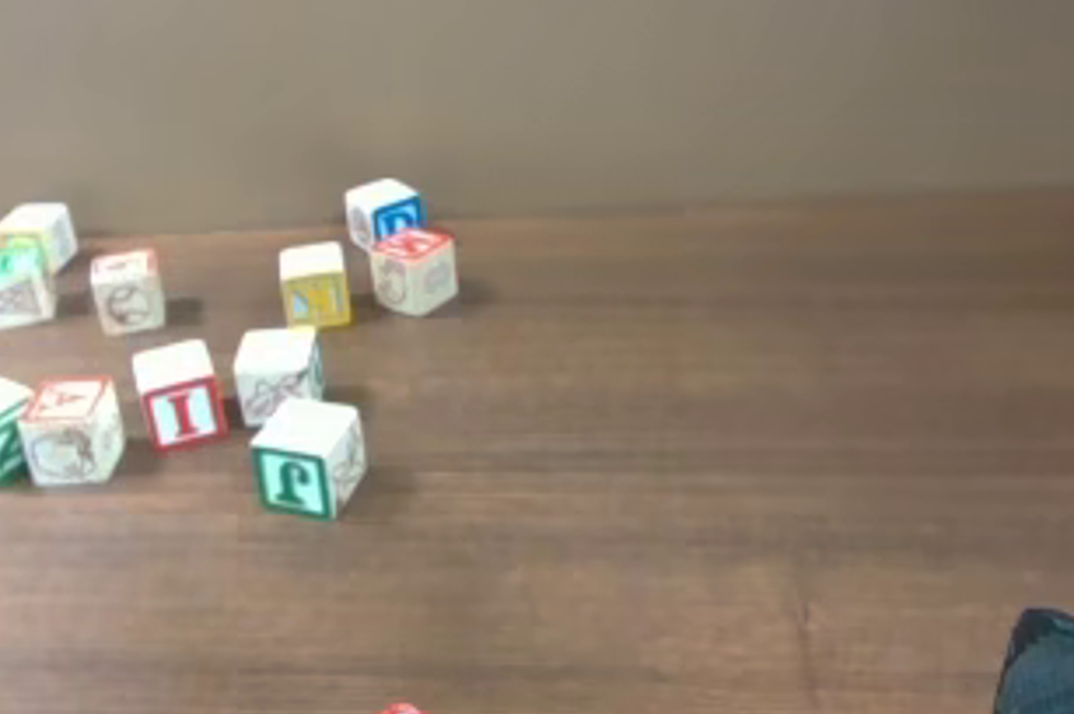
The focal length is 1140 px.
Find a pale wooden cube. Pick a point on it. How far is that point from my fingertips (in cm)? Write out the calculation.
Where the fingertips would meet: at (448, 662), depth ~ 9.5 cm
Pale wooden cube: at (68, 425), depth ~ 43.5 cm
Forward = object depth - fingertip depth = 43.5 - 9.5 = 34.0 cm
Right of the fingertips ~ -14.7 cm
Down from the fingertips ~ 3.4 cm
Straight-line distance = sqrt(forward**2 + right**2 + down**2) = sqrt(34.0**2 + (-14.7)**2 + 3.4**2) = 37.2 cm
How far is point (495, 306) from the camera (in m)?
0.54
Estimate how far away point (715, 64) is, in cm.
59.6
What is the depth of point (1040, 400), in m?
0.43
